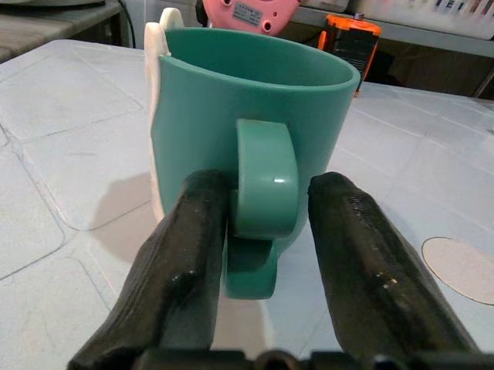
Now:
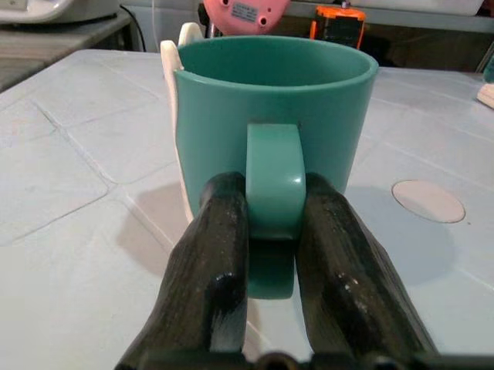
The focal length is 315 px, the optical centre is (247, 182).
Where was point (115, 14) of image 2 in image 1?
[103, 1]
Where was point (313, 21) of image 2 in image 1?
[323, 31]
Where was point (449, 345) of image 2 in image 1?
out of view
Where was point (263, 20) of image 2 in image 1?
[267, 25]
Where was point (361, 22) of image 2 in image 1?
[376, 37]
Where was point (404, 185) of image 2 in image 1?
[435, 244]
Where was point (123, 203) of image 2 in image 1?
[80, 261]
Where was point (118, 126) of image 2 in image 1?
[89, 143]
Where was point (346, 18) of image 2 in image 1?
[361, 32]
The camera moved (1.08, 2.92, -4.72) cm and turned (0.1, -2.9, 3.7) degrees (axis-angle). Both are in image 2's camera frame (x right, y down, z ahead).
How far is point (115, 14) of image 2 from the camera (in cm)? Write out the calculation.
Same point in image 1: (103, 1)
Lens distortion: small
Without the rotation = (103, 1) rotated by (-0.1, 2.9, -3.7) degrees = (111, 15)
Shift in x = 111 - 115 = -4 px, too small to triangulate
Depth ≈ 70.8 cm
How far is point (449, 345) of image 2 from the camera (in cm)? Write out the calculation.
Same point in image 1: out of view, so can't triangulate
Depth ≈ 13.3 cm
